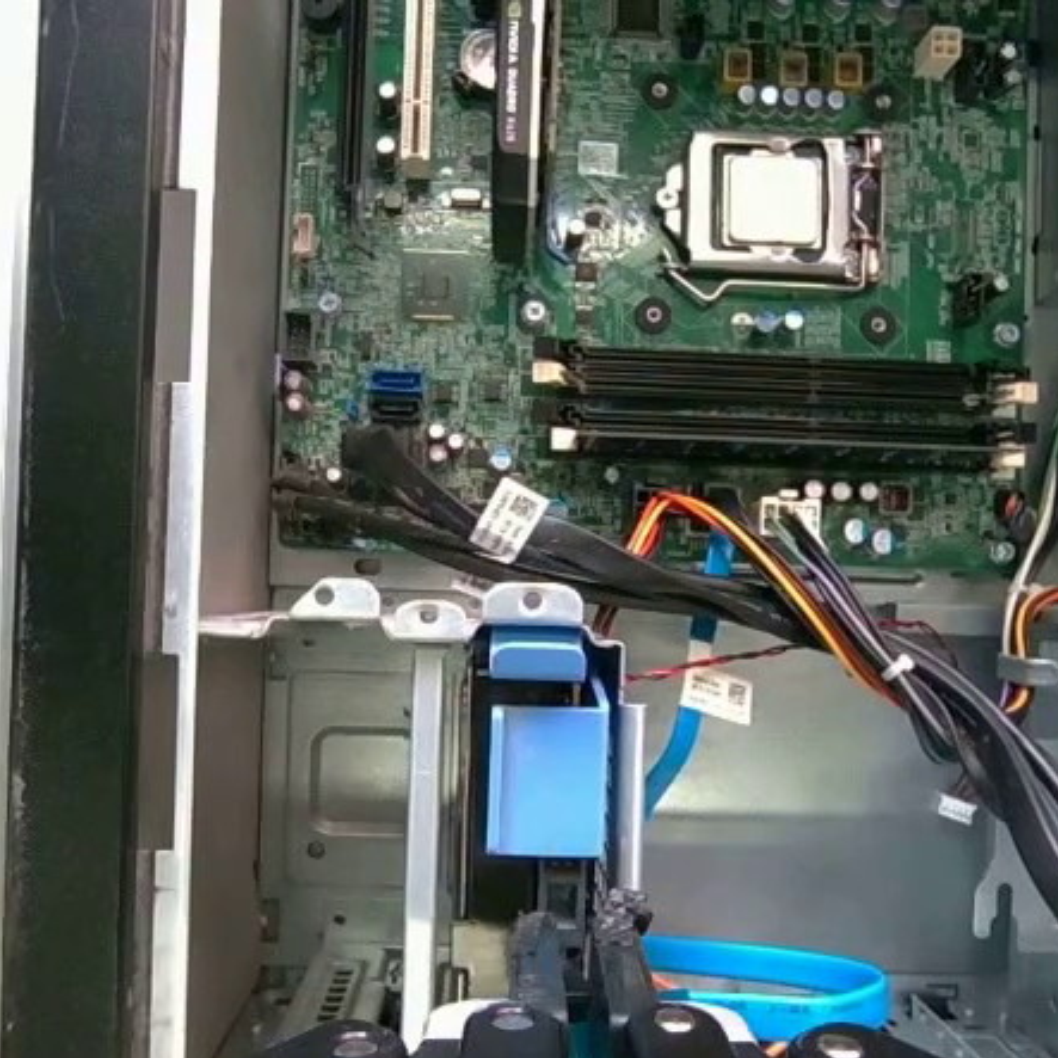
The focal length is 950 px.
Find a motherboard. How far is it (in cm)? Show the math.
Pixel: (626, 249)
Edges: (287, 286), (1028, 286)
Apparent span = 1028 - 287 = 741 px
Real span ≈ 24.4 cm
Depth = focal length * real span / apparent span = 950 * 24.4 / 741 = 31.3 cm
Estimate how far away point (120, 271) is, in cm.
14.7
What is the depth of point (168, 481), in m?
0.15
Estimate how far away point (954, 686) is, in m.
0.25
